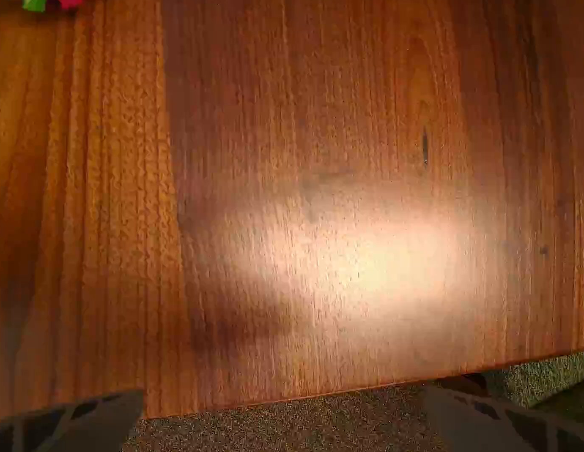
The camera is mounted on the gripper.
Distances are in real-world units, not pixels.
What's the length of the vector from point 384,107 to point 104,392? 219 mm
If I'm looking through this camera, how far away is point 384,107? 235 mm
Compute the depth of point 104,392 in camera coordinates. 204 mm
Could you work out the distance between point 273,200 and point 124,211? 78 mm
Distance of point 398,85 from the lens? 237 mm
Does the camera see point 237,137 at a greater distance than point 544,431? Yes
